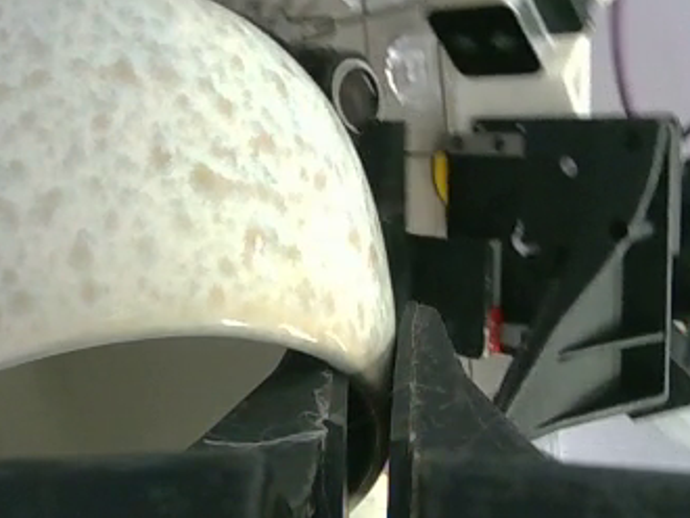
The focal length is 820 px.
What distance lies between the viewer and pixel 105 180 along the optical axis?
95mm

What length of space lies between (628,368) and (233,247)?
0.220 m

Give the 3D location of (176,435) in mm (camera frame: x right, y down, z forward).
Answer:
(-32, 34, 160)

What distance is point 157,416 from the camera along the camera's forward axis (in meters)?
0.161

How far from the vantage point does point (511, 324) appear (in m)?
0.329

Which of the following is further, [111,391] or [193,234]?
[111,391]

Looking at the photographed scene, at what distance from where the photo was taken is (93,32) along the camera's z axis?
10.6 cm

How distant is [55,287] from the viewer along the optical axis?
0.294 feet

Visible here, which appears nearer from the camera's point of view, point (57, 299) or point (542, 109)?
point (57, 299)

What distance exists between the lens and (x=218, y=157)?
10.2 cm

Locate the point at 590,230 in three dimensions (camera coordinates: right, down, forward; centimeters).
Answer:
(8.3, -1.0, 27.3)

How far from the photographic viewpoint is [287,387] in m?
0.100

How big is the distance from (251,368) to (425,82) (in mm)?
703

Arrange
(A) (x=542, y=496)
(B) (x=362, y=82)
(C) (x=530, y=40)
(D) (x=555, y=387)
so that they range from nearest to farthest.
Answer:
(A) (x=542, y=496)
(D) (x=555, y=387)
(C) (x=530, y=40)
(B) (x=362, y=82)

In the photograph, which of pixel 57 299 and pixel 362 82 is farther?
pixel 362 82

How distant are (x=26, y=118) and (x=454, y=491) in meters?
0.078

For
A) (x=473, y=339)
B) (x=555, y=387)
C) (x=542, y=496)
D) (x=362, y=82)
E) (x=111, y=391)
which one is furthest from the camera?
(x=362, y=82)

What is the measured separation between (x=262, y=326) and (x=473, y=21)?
0.774 ft

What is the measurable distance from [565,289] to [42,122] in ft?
0.650

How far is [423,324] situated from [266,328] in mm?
34

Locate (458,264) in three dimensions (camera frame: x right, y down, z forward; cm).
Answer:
(4.7, 0.2, 33.6)

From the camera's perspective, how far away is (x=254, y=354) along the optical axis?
0.155 meters

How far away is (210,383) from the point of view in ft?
0.522
